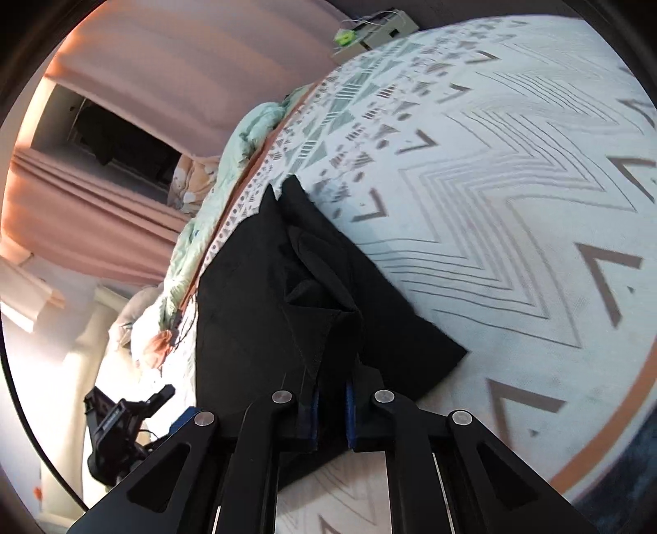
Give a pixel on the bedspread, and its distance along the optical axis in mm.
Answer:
(492,205), 131 mm

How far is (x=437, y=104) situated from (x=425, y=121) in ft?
0.10

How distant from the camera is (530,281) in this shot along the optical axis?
0.336 ft

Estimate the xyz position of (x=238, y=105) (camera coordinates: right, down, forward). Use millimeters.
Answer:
(-548, -1044, 1155)

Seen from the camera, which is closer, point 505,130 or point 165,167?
point 505,130

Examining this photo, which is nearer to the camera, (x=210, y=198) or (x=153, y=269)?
(x=210, y=198)

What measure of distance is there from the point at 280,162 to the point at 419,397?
1.999 ft

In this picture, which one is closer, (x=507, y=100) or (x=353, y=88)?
(x=507, y=100)

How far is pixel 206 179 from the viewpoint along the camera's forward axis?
4.450ft

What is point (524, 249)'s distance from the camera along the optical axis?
10.9 centimetres

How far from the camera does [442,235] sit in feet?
0.52

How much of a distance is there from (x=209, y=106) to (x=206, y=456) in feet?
5.32

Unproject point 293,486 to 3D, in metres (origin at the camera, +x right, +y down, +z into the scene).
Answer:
(-0.032, 0.176, 0.163)

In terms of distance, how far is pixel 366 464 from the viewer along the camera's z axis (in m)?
0.13

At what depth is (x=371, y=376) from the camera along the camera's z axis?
86 millimetres

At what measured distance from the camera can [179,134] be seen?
3.530 feet

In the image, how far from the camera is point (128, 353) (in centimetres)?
114.2

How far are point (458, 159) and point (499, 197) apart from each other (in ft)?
0.18
